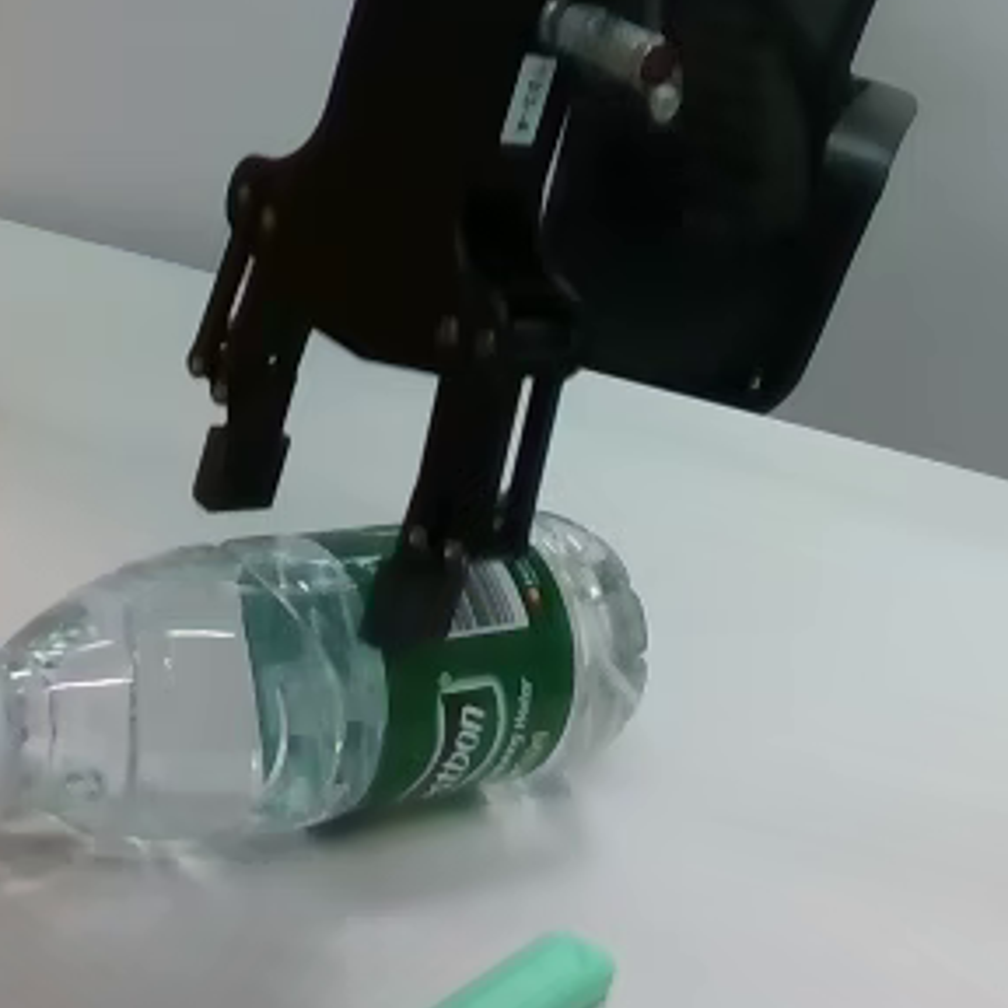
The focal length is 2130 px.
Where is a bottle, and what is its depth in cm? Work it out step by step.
Location: (201, 698)
Edge pixels: (227, 544), (275, 831)
Size in the image = √((275 - 227)² + (831 - 544)²) = 291 px
Physical size ≈ 5.7 cm
Depth = focal length · physical size / size in the image = 2130 · 5.7 / 291 = 41.7 cm
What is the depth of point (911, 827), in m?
0.515
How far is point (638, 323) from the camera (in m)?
2.015
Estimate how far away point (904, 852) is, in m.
0.502
